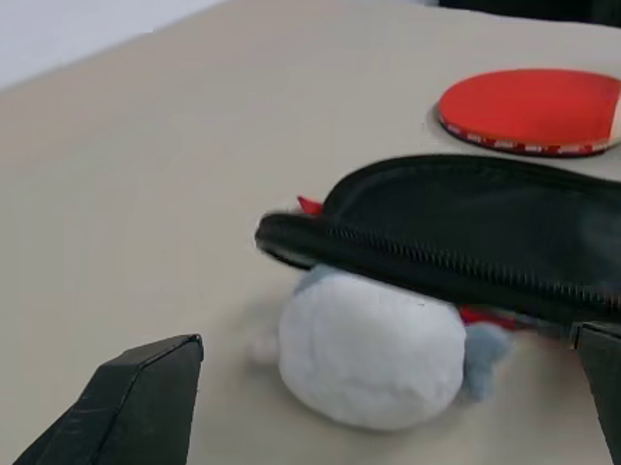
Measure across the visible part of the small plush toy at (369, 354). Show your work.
True size ≈ 8.3 cm
Endpoints: (279, 325), (487, 394)
Size in pixels = √((487 - 279)² + (394 - 325)²) = 219 px
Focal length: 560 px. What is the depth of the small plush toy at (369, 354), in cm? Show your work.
Depth = focal length × true size / size in pixels = 560 × 8.3 / 219 = 21.2 cm
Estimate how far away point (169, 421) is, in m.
0.085
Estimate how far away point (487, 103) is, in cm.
44.1
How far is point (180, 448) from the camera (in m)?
0.090
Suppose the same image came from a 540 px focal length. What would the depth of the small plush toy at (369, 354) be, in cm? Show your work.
Depth = focal length × true size / size in pixels = 540 × 8.3 / 219 = 20.5 cm
